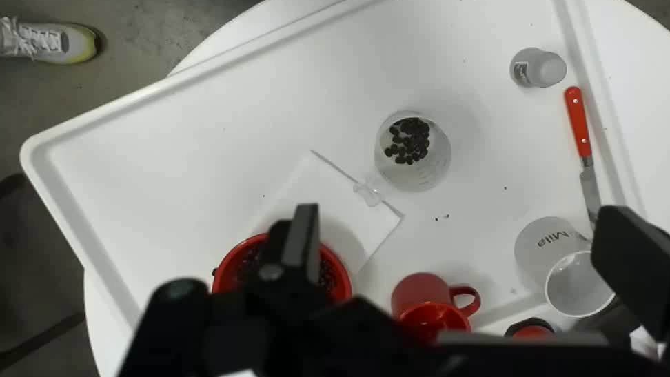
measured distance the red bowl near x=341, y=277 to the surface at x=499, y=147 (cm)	25.0
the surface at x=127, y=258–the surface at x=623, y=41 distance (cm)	66.2
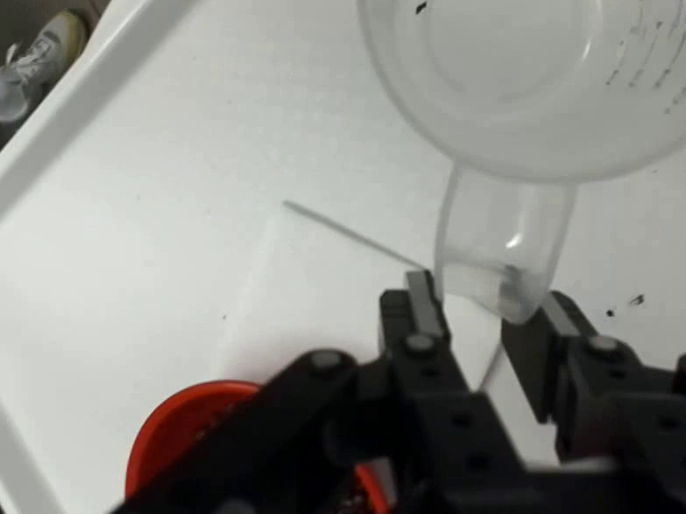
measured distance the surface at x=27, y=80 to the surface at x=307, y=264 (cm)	118.1
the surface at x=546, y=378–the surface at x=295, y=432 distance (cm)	6.3
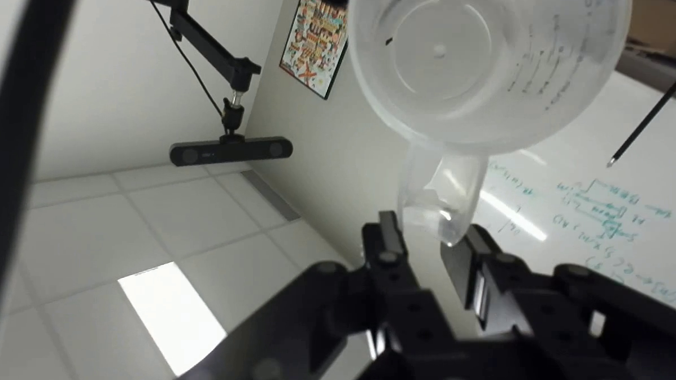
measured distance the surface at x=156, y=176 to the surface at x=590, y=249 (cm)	301.9
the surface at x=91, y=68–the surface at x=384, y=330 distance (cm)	287.4
